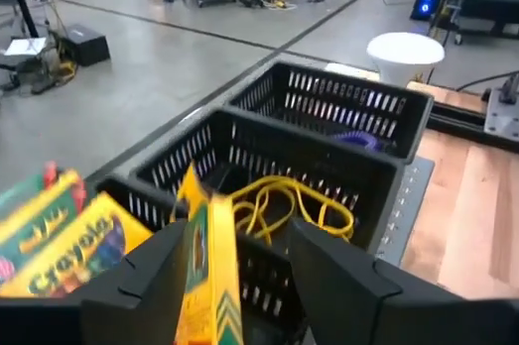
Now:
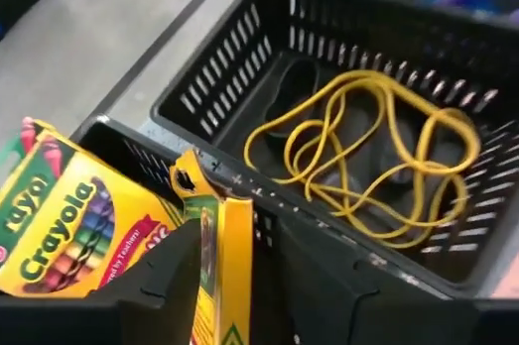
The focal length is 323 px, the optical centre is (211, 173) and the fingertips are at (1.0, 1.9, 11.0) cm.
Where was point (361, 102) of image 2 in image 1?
[279, 200]
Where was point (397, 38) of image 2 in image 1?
[304, 158]
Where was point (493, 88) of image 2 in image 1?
[357, 193]
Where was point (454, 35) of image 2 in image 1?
[340, 159]
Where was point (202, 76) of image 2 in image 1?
[169, 162]
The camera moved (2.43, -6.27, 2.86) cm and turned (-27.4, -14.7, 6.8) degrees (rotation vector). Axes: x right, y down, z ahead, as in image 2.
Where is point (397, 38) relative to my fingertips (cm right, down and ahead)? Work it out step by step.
Match in image 1: (304, 158)
Lens distortion: small
With the camera's turn undone = (304, 158) rotated by (27.4, 14.7, -6.8) degrees = (418, -51)
Disparity in y = -51 - 38 = -89 px
Pixels from centre = -51 - 173 = -224 px
Depth = (focal length * move down - pixels from centre * move ahead) / disparity = (323 * (-6.27) - (-224) * 2.86) / (-89) = (-2025.21 - (-640.64)) / (-89) = -1384.57 / (-89) = 15.6 cm
Right of the camera ≈ 9.1 cm
Down from the camera ≈ -6.7 cm
Offset = (right, down, depth) - fingertips = (9.1, -6.7, 15.6) - (1.0, 1.9, 11.0) = (8.1, -8.6, 4.6) cm
Between the fingers? no
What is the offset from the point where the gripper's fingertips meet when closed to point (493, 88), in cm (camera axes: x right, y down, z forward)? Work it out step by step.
Match in image 1: (357, 193)
Lens distortion: small
With the camera's turn undone = (357, 193) rotated by (27.4, 14.7, -6.8) degrees = (492, -13)
Disparity in y = -13 - 88 = -101 px
Pixels from centre = -13 - 173 = -186 px
Depth = (focal length * move down - pixels from centre * move ahead) / disparity = (323 * (-6.27) - (-186) * 2.86) / (-101) = (-2025.21 - (-531.96)) / (-101) = -1493.25 / (-101) = 14.8 cm
Right of the camera ≈ 13.1 cm
Down from the camera ≈ -4.0 cm
Offset = (right, down, depth) - fingertips = (13.1, -4.0, 14.8) - (1.0, 1.9, 11.0) = (12.1, -5.9, 3.8) cm
Between the fingers? no
